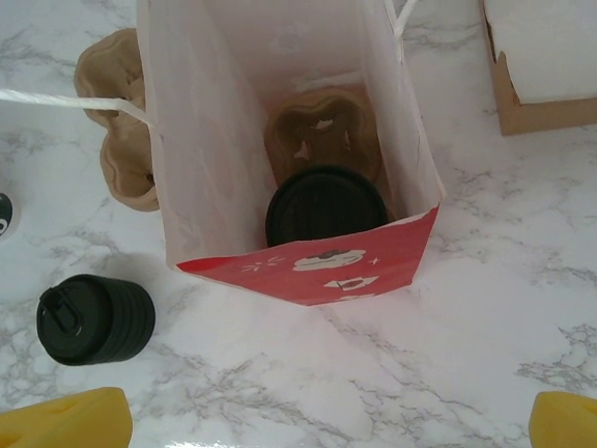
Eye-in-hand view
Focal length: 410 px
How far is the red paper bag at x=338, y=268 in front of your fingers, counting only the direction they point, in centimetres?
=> roughly 14.5 cm
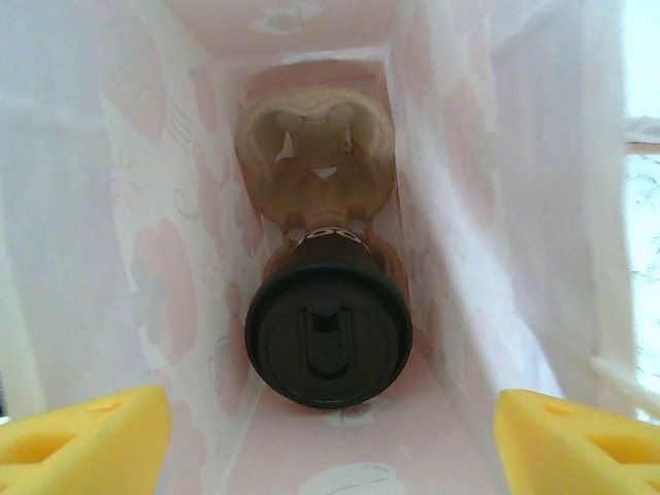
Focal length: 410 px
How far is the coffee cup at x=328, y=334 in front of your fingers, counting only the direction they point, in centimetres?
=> roughly 10.0 cm
